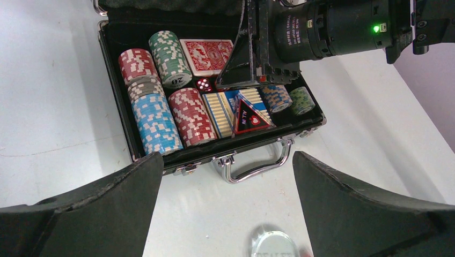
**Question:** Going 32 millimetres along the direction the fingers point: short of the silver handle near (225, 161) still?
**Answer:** Yes.

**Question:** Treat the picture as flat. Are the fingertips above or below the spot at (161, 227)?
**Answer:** In the picture, the fingertips are above the spot at (161, 227).

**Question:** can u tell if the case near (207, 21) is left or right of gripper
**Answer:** For the case near (207, 21), it's left.

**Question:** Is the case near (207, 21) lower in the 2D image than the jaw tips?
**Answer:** No.

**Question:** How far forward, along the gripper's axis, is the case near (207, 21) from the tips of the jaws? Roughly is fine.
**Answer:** That'd be 27 centimetres.

